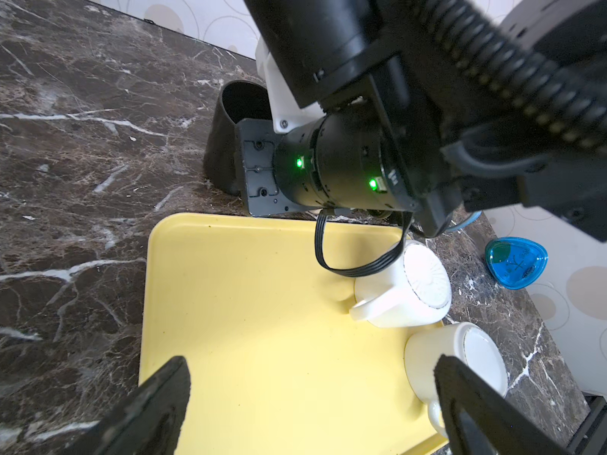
Q: closer to the fingertips — the yellow tray at (300, 383) or the white mug at (459, 340)?
A: yellow tray
Q: Judging by the picture, is the gripper right of the black mug at (219, 168) or left of it?
A: right
Q: Which way does the white mug at (459, 340) have to go in the picture to reach the black mug at (219, 168)? Up or down?
A: up
